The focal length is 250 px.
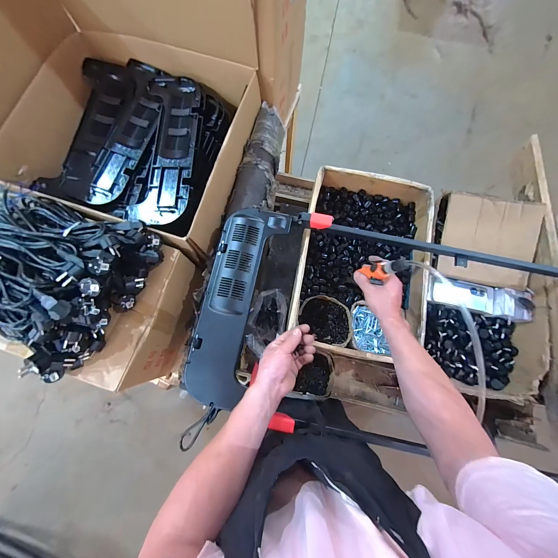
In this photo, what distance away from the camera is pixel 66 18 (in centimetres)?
68.5

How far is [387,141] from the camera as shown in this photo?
1.83 meters

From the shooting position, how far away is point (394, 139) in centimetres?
187.1

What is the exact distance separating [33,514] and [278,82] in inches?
88.94

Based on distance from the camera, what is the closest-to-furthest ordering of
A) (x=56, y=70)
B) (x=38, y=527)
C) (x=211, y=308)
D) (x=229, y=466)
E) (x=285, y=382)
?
(x=229, y=466) → (x=285, y=382) → (x=211, y=308) → (x=56, y=70) → (x=38, y=527)

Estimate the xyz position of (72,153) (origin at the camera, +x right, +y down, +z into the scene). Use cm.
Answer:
(-60.6, -36.7, 72.9)

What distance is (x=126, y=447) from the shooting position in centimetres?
141.9

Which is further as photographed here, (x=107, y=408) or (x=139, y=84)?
(x=107, y=408)

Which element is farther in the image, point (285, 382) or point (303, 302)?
point (303, 302)

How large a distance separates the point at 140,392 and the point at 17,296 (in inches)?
49.58

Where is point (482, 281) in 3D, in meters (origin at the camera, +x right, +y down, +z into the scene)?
(0.612, 0.007, 0.746)

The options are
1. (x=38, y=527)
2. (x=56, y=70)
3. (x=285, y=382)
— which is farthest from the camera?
(x=38, y=527)

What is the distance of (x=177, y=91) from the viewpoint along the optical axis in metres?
0.75

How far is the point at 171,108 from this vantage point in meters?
0.75

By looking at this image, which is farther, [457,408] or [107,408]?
[107,408]

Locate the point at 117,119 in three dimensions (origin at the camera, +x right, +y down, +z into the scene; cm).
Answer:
(-49.1, -48.4, 75.6)

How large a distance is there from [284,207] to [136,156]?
0.49 meters

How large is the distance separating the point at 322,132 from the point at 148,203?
4.994 feet

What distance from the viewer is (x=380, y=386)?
0.80m

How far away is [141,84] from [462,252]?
41.63 inches

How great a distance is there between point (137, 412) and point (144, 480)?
36.8 cm

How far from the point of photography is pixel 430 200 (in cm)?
72.2

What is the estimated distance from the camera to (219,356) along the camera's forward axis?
56.8 cm
